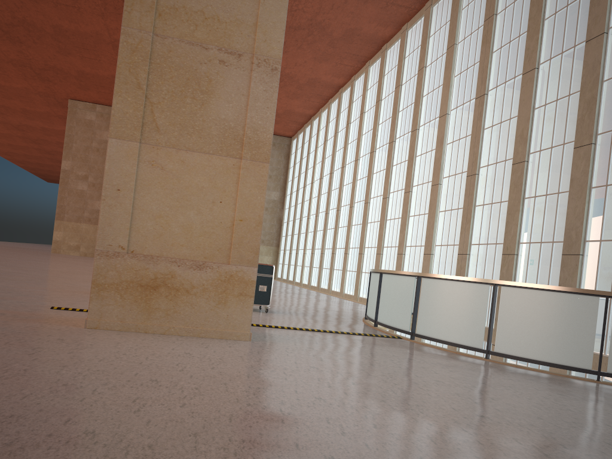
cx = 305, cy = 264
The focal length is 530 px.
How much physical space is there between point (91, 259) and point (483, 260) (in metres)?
42.9

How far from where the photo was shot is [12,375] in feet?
19.3

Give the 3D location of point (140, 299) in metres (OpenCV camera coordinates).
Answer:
(-3.09, 0.65, 9.91)

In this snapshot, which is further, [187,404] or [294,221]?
[294,221]

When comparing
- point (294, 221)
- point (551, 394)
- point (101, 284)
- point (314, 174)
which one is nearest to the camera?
point (551, 394)

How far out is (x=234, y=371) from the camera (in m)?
7.41

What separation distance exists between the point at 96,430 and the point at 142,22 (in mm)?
8065

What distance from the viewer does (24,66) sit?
49433 mm

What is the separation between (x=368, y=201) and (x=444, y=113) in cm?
1024

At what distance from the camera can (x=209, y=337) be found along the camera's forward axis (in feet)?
33.4

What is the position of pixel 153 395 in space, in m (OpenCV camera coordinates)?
(-1.64, 1.42, 5.71)

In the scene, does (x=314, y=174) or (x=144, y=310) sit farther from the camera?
(x=314, y=174)

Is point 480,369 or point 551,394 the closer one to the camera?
point 551,394

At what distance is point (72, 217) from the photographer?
5965 cm

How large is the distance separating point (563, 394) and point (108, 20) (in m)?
39.2

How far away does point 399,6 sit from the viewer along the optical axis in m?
30.8

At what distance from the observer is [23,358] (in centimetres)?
674

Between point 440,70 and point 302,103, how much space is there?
25.3m

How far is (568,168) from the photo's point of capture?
57.9 ft

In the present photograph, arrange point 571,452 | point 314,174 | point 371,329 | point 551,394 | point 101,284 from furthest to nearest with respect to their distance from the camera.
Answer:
1. point 314,174
2. point 371,329
3. point 101,284
4. point 551,394
5. point 571,452

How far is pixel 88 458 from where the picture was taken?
3845mm

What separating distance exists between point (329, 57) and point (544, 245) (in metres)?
26.5

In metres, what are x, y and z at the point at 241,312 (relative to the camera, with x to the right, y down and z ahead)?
(-1.27, 0.94, 10.36)
